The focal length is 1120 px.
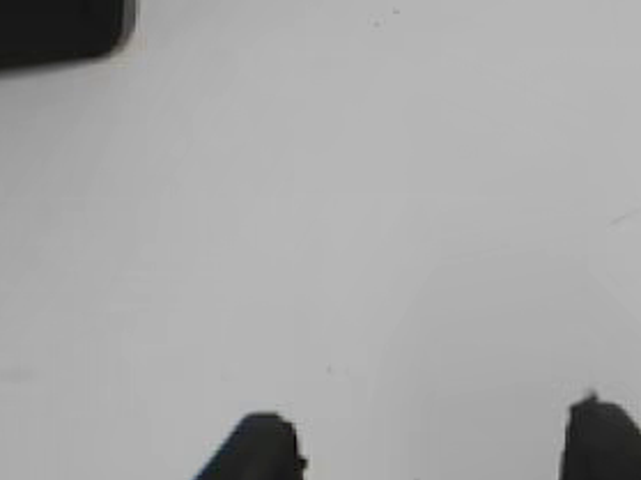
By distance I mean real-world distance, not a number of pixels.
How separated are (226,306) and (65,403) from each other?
0.058 metres

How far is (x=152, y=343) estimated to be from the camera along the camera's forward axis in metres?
0.374

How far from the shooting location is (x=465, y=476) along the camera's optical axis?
0.338m

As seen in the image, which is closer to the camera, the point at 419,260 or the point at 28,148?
the point at 419,260

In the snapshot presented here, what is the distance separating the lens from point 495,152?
1.330 ft

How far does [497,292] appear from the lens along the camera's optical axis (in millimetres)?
372

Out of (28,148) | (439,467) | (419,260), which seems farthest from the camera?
(28,148)

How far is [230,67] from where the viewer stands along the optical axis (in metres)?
0.439

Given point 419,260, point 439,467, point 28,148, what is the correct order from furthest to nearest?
point 28,148
point 419,260
point 439,467

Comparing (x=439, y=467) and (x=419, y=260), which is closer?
(x=439, y=467)

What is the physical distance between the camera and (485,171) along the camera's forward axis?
0.401 m

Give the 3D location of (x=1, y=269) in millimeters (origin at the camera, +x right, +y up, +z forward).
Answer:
(-107, -10, 396)

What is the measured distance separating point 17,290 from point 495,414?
0.165m

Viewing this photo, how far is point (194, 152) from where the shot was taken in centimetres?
41.8

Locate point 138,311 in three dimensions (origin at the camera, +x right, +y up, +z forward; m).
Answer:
(-0.059, -0.024, 0.382)

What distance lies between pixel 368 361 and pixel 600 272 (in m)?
0.085

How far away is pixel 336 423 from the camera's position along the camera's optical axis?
1.154 feet

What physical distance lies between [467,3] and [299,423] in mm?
190

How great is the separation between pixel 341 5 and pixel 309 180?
0.285 feet

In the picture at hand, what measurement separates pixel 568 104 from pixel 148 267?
163 mm

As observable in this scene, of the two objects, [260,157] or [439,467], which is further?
[260,157]

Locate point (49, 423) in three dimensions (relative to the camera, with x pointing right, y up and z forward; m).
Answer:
(-0.083, -0.057, 0.362)

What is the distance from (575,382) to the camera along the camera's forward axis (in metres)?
0.351
